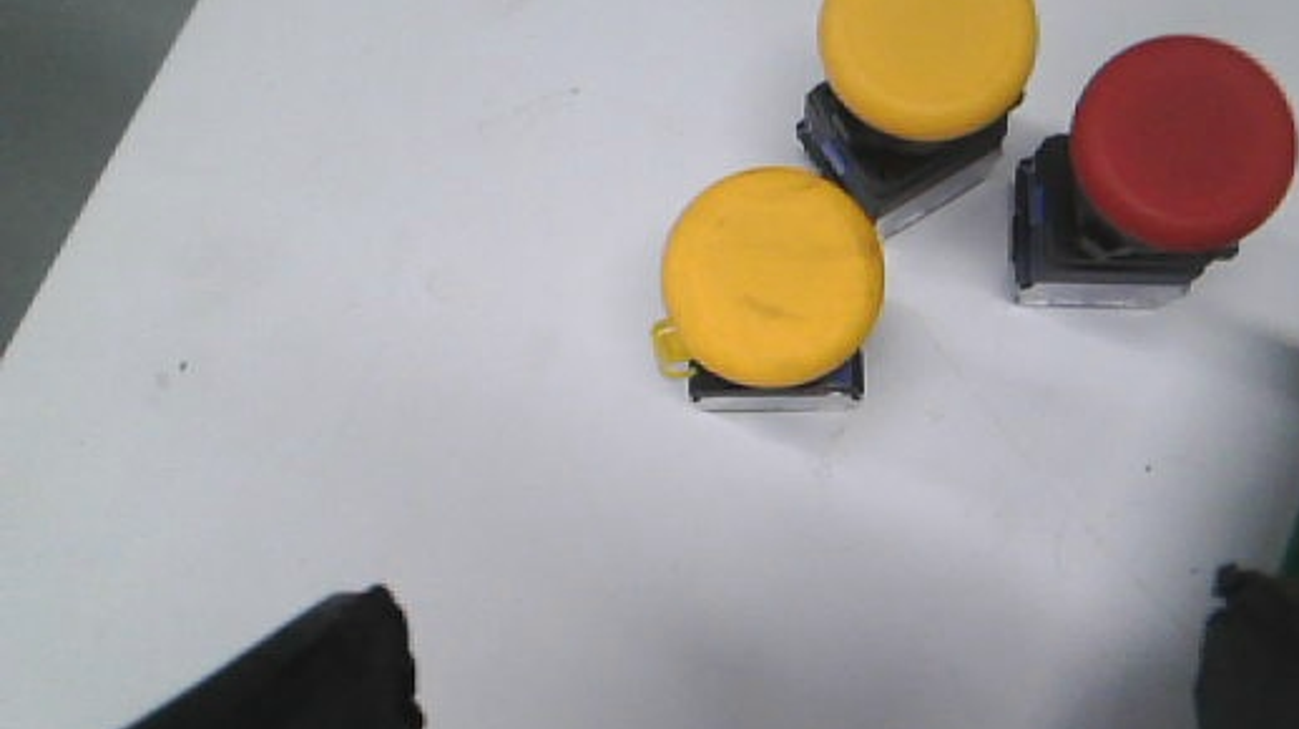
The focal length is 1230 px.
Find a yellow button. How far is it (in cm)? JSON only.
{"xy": [930, 21], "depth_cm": 21.1}
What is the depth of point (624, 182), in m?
0.285
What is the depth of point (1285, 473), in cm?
27.5
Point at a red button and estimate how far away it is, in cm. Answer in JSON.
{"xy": [1182, 124], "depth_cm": 20.9}
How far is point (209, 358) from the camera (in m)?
0.277
